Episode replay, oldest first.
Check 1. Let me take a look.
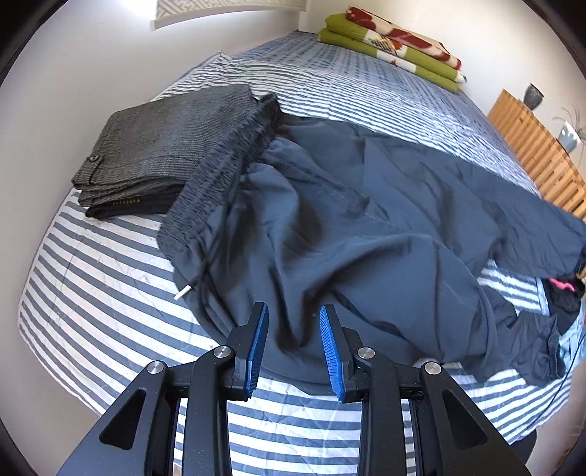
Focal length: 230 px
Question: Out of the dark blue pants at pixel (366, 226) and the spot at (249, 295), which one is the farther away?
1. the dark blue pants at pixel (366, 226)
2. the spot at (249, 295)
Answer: 1

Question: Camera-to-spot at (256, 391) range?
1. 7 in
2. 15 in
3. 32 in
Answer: 1

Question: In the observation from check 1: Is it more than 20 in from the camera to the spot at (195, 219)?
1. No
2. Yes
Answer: 1

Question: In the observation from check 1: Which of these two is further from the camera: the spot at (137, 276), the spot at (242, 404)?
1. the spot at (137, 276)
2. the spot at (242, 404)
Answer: 1

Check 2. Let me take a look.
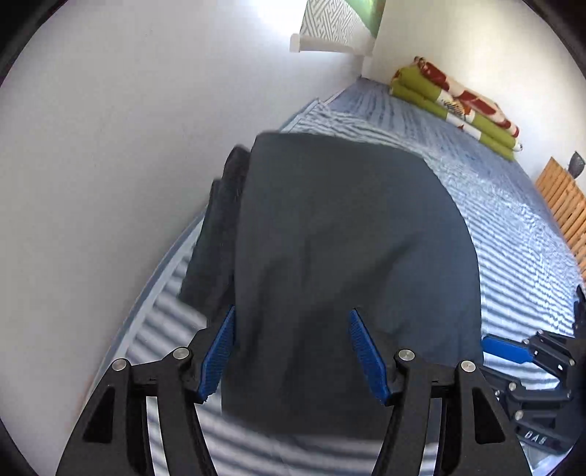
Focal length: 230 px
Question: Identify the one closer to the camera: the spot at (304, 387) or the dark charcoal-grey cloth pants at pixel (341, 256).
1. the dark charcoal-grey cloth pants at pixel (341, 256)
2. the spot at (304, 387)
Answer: 2

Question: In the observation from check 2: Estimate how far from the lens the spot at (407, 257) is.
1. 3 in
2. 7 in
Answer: 2

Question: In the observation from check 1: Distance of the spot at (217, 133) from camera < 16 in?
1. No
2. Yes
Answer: 2

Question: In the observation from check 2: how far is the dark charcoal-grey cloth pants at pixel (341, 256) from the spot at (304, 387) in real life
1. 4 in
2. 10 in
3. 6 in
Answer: 1

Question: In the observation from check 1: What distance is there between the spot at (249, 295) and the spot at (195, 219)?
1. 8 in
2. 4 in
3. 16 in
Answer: 2

